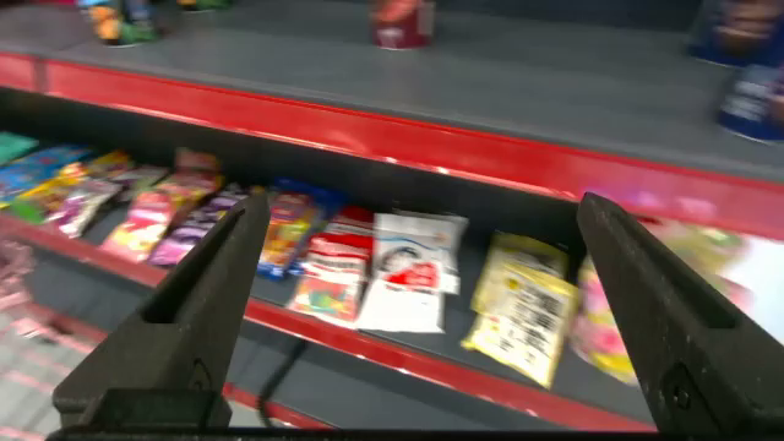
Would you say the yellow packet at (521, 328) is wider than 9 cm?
yes

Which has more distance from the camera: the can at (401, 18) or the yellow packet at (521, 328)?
Of the yellow packet at (521, 328) and the can at (401, 18), the one sitting further away is the yellow packet.

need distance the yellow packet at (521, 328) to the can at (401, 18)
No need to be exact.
The actual distance between the yellow packet at (521, 328) and the can at (401, 18) is close to 0.48 m.

